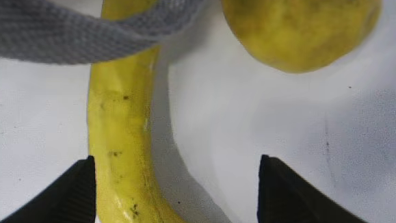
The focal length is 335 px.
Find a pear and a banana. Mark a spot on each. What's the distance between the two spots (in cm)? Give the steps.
Pear: pixel (300, 13), depth ≈ 14.5 cm
Banana: pixel (126, 156), depth ≈ 18.2 cm
Offset across the image ≈ 10.5 cm
Depth offset = 18.2 - 14.5 = 3.7 cm
Distance = √(offset across the image² + depth offset²) = √(10.5² + 3.7²) = 11.1 cm
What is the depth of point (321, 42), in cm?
15.1
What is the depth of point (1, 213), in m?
0.226
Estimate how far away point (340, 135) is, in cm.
21.4
